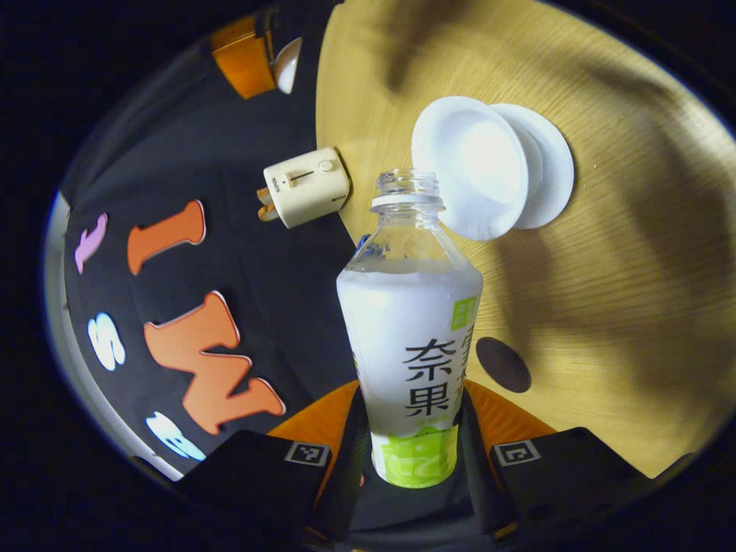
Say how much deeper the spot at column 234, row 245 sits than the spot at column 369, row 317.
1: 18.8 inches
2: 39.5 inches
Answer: 1
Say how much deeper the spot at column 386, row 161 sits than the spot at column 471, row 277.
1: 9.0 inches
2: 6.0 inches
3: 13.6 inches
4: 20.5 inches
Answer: 1
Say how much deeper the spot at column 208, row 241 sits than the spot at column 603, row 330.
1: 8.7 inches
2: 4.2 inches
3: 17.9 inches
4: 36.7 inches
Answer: 3
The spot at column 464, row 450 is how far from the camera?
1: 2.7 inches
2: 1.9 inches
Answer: 1
